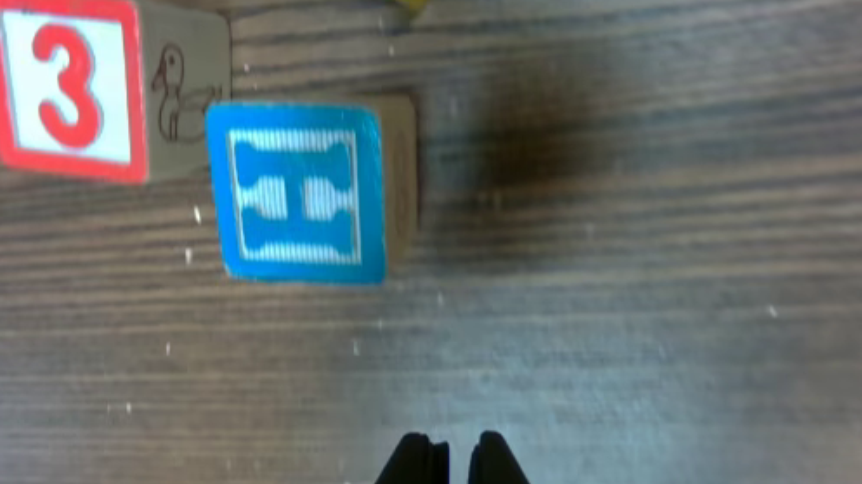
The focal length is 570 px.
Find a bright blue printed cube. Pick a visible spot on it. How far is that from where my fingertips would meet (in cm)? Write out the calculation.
Where the fingertips would meet: at (433, 466), depth ≈ 9.5 cm
Bright blue printed cube: at (311, 160), depth ≈ 9.1 cm
Forward = object depth - fingertip depth = 9.1 - 9.5 = -0.4 cm
Right of the fingertips ≈ -2.0 cm
Down from the fingertips ≈ -5.1 cm
Straight-line distance = sqrt(forward^2 + right^2 + down^2) = sqrt((-0.4)^2 + (-2.0)^2 + (-5.1)^2) = 5.5 cm
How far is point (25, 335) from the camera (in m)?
0.150
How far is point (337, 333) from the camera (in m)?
0.136
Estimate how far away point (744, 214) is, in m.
0.114
